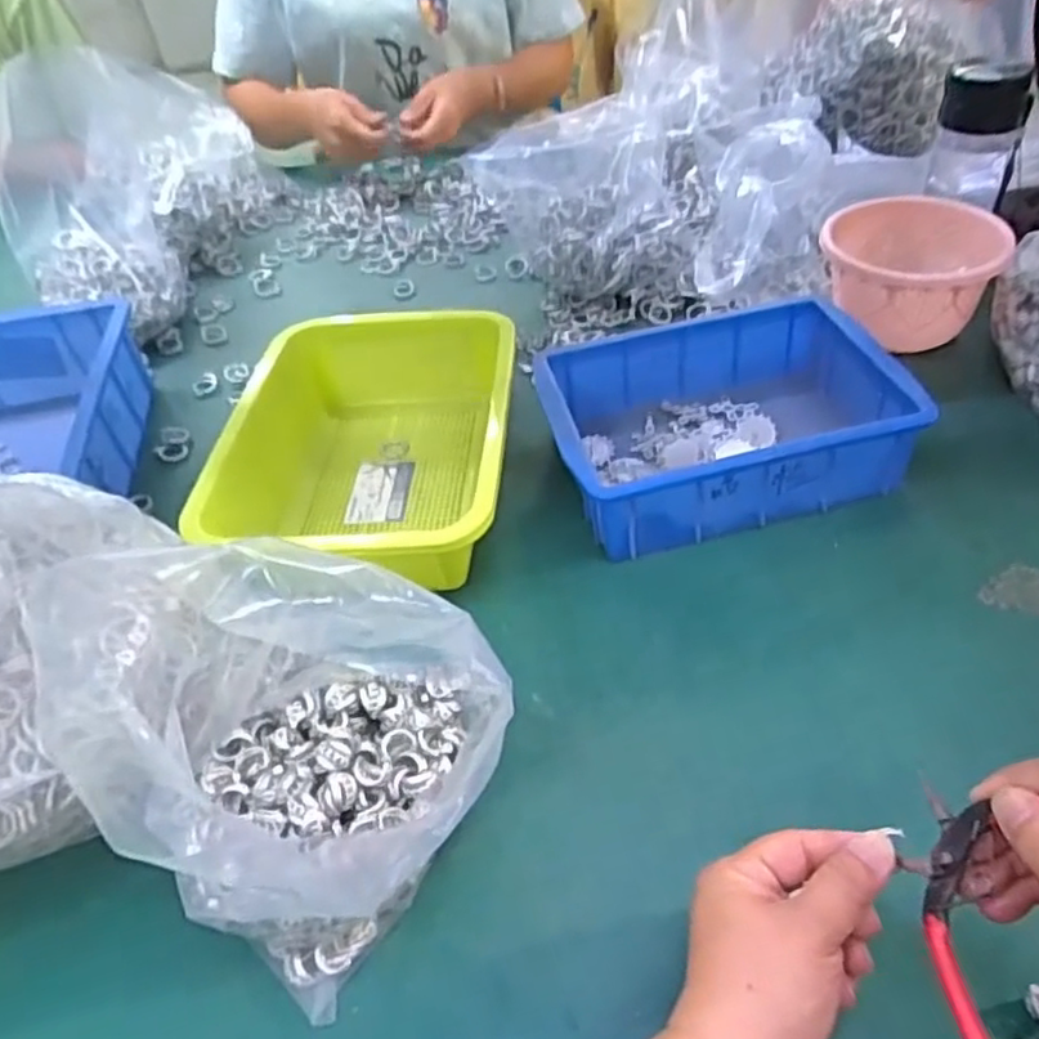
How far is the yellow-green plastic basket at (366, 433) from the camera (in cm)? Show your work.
Edges: (179, 515), (496, 513)
True size ~ 23.4 cm
Size in the image = sqrt((496 - 179)**2 + (515 - 513)**2) = 317 px
Focal length ~ 820 px
Distance from the camera = focal length * true size / size in the image = 820 * 23.4 / 317 = 60.5 cm
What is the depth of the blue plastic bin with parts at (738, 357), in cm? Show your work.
Edges: (563, 463), (917, 379)
True size ~ 26.9 cm
Size in the image = sqrt((917 - 563)**2 + (463 - 379)**2) = 364 px
Distance from the camera = focal length * true size / size in the image = 820 * 26.9 / 364 = 60.6 cm
